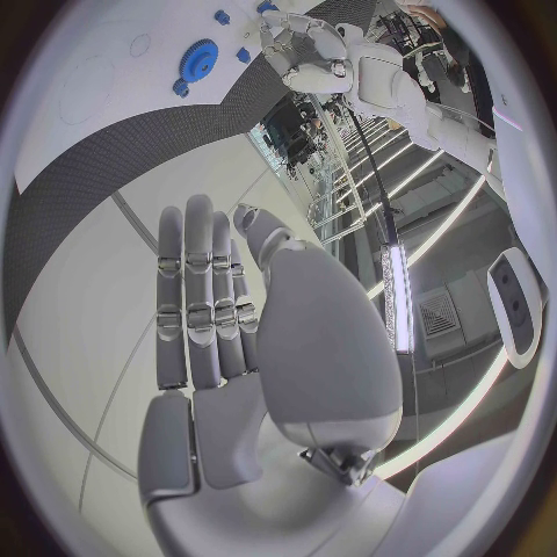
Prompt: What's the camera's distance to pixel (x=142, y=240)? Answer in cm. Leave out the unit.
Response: 80.0

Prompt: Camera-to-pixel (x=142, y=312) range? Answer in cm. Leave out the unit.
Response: 82.4

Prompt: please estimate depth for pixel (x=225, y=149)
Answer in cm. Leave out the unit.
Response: 110.7

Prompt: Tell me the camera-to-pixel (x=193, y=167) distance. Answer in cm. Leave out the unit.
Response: 98.0

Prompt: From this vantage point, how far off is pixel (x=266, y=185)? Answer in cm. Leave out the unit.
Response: 132.5

